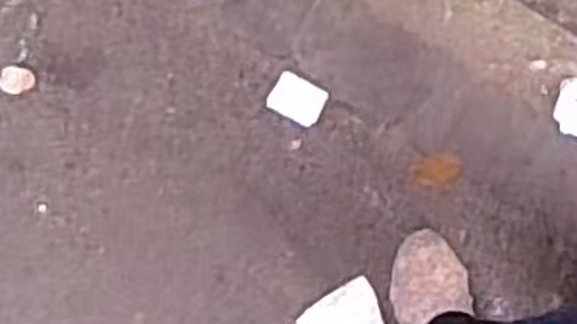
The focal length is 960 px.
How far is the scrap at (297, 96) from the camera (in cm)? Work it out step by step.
Edge pixels: (272, 87), (321, 115)
Physical span ~ 7.7 cm
Span in pixels = sqrt((321 - 272)**2 + (115 - 87)**2) = 56 px
Depth = focal length * physical span / span in pixels = 960 * 7.7 / 56 = 132.0 cm
